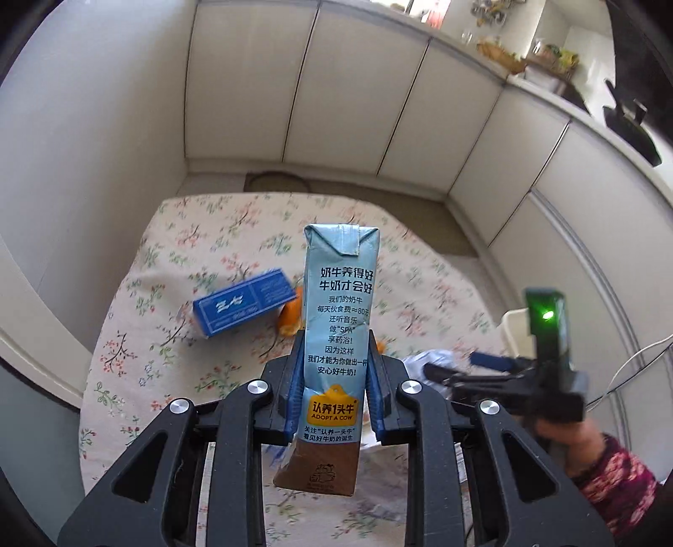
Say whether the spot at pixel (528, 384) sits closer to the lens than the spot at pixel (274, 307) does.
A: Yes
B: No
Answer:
A
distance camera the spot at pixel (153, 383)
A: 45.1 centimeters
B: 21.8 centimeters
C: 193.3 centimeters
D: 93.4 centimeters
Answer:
B
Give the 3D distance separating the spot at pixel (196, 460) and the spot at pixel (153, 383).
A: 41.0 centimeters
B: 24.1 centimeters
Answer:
B
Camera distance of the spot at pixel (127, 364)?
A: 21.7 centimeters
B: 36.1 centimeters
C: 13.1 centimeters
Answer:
A
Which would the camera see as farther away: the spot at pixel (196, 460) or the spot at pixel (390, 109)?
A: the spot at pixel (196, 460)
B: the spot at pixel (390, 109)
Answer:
B
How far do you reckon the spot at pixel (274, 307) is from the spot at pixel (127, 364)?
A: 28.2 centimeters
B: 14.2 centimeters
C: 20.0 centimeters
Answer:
C
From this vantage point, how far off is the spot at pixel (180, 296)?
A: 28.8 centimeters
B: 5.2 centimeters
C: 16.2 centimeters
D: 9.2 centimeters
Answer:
A
